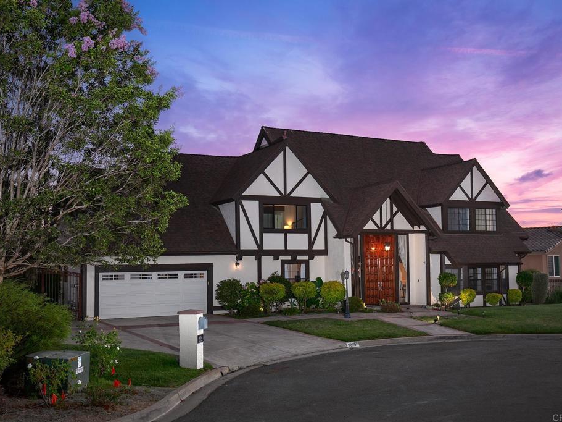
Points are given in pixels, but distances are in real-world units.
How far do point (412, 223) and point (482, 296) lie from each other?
5695mm

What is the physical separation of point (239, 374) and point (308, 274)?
14998 millimetres

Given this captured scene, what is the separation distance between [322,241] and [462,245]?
758 cm

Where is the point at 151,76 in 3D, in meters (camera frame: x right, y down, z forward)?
(-3.97, -4.12, 18.03)

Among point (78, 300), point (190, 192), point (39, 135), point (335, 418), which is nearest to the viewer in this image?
point (335, 418)

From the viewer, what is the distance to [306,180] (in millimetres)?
29000

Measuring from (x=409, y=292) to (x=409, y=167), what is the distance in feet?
27.4

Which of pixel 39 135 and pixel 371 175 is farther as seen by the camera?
pixel 371 175

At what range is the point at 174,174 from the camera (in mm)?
18872

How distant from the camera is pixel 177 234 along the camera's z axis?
2661 centimetres

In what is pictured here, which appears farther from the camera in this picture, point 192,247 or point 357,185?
point 357,185

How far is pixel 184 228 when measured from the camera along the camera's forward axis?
2710 centimetres

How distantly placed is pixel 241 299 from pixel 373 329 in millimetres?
6929

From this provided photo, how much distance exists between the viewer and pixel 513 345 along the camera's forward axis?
60.1ft

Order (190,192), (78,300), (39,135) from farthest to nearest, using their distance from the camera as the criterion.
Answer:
(190,192) > (78,300) > (39,135)

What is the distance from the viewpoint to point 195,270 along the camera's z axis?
2661 cm

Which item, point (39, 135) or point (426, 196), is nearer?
point (39, 135)

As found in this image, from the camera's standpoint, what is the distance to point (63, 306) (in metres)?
12.6

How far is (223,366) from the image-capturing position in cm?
1445

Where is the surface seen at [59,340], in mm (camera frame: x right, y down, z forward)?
(-4544, 2646, 12051)

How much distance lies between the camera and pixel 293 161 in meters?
28.9

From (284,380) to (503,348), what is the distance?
26.3ft

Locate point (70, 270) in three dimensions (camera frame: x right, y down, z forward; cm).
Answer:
(-928, 264, 2593)
